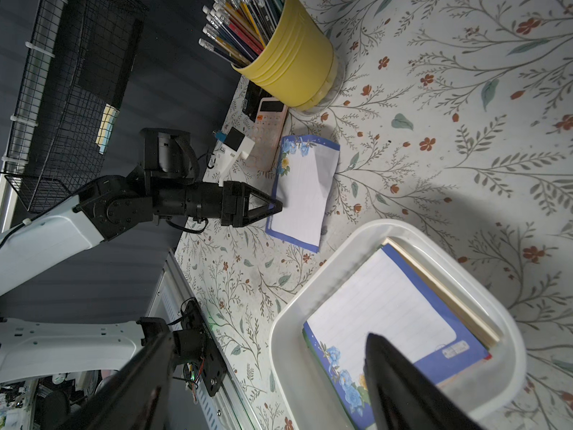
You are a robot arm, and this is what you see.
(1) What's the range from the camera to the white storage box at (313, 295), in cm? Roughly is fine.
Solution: Around 32 cm.
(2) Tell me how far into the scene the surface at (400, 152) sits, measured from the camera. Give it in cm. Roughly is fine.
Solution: About 32 cm from the camera.
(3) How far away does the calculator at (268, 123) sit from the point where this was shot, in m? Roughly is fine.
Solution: I'd say 0.49 m.
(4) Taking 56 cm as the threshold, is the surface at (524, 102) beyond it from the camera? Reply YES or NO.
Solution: NO
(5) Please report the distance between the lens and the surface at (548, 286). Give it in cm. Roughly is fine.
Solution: Its depth is about 22 cm.
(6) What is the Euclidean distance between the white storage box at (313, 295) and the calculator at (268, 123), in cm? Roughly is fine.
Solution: ~33 cm
